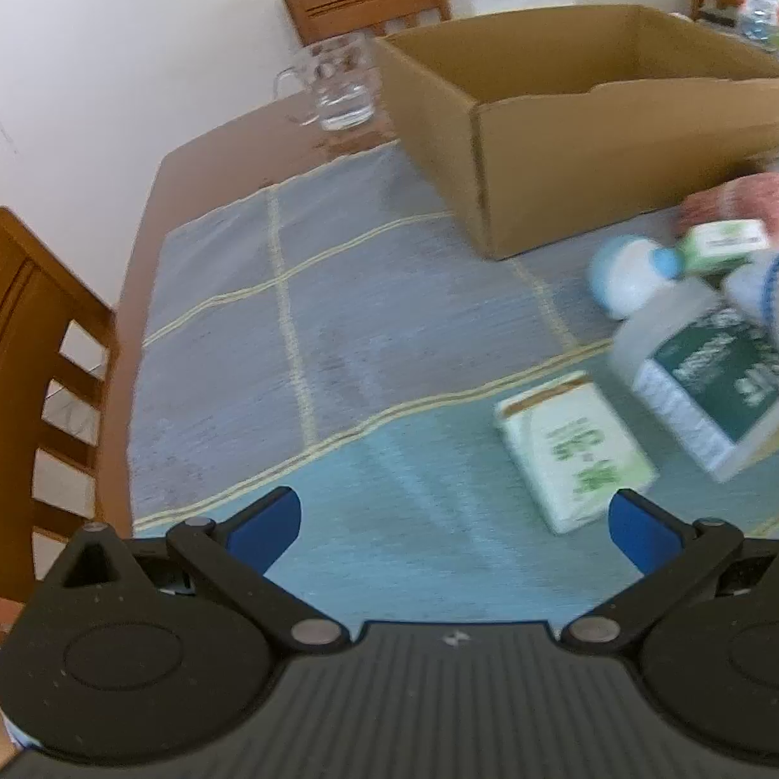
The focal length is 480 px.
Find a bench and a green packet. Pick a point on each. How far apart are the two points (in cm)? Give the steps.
Bench: pixel (206, 143), depth ~ 50.9 cm
Green packet: pixel (572, 451), depth ~ 18.7 cm
Gap in the image plane ~ 51.0 cm
Depth gap = 50.9 - 18.7 = 32.2 cm
Distance = sqrt(gap in the image plane**2 + depth gap**2) = sqrt(51.0**2 + 32.2**2) = 60.3 cm
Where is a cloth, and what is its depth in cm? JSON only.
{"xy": [334, 309], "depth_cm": 27.6}
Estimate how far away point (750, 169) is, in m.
0.257
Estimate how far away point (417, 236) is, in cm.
30.1
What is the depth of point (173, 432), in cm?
23.8
